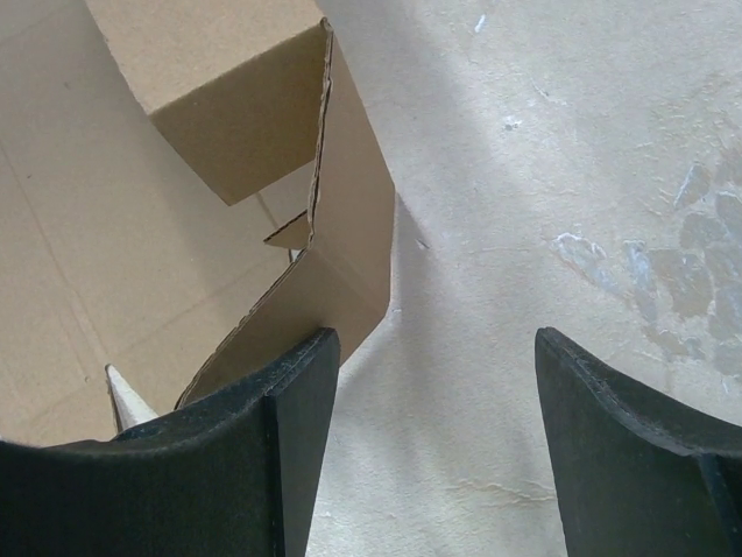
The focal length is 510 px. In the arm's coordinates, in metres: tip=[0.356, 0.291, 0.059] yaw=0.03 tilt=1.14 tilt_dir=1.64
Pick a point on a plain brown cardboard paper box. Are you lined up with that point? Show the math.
Plain brown cardboard paper box: at (106, 268)
Going straight down, the gripper lands at: (447, 354)
Offset right in the picture: about -0.148 m
Offset up in the picture: about 0.038 m
Picture right, in the arm's axes = (cos(yaw), sin(yaw)) = (cos(0.03), sin(0.03)) = (1.000, 0.030)
Picture up, in the arm's axes = (-sin(yaw), cos(yaw)) = (-0.030, 1.000)
Move = offset right * picture right + offset up * picture up = -0.148 * (1.000, 0.030) + 0.038 * (-0.030, 1.000) = (-0.149, 0.034) m
Goal = tip + move = (0.356, 0.291) + (-0.149, 0.034) = (0.207, 0.325) m
Distance to move = sqrt((-0.149)^2 + 0.034^2) = 0.153 m
Lined up (within 0.02 m)? 0.153 >= 0.02, so no
